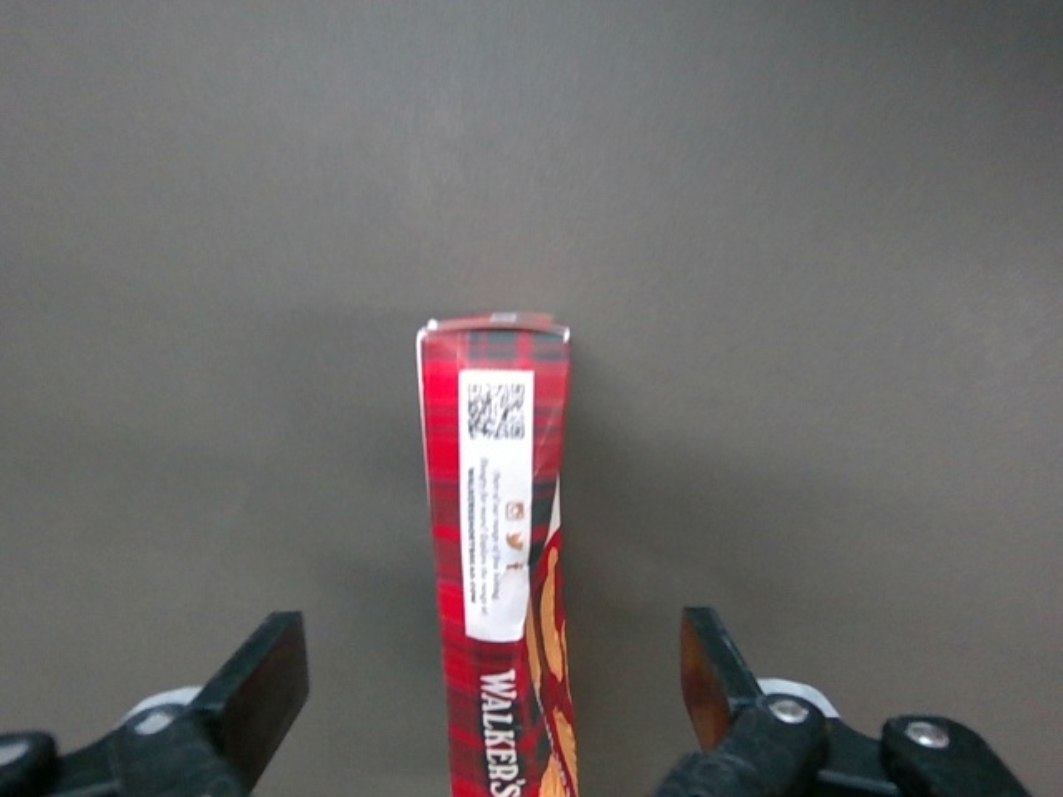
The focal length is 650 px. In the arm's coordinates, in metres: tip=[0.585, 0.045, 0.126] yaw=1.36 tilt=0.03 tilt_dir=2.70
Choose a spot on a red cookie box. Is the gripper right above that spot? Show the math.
Red cookie box: at (500, 532)
Spot straight below the gripper: (491, 590)
Offset right in the picture ≈ 0.004 m
Offset up in the picture ≈ 0.016 m
Picture right, in the arm's axes = (cos(yaw), sin(yaw)) = (cos(1.36), sin(1.36)) = (0.209, 0.978)
Picture up, in the arm's axes = (-sin(yaw), cos(yaw)) = (-0.978, 0.209)
Move = offset right × picture right + offset up × picture up = 0.004 × (0.209, 0.978) + 0.016 × (-0.978, 0.209) = (-0.015, 0.007) m
New position = tip + move = (0.585, 0.045) + (-0.015, 0.007) = (0.570, 0.052) m
Length of the move = √((-0.015)² + 0.007²) = 0.017 m
Lined up (within 0.02 m)? 0.017 < 0.02, so yes
